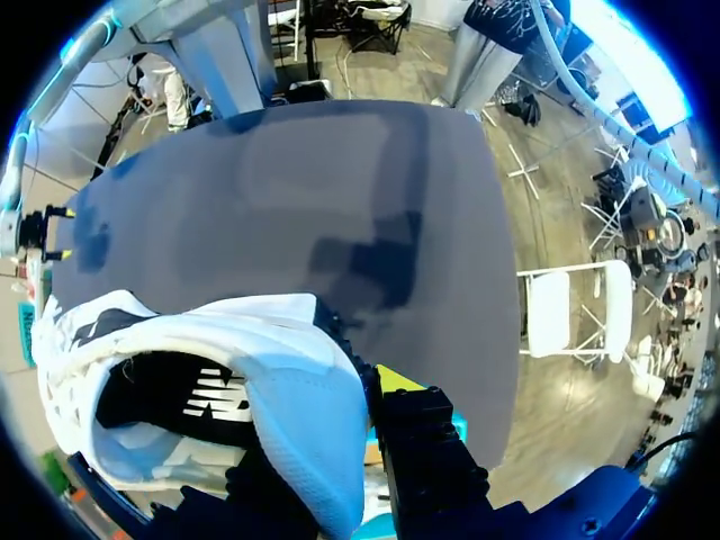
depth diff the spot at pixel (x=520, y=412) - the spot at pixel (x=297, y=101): 35.6 cm
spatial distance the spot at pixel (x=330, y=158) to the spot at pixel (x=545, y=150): 222.5 cm
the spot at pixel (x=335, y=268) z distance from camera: 42.0 cm
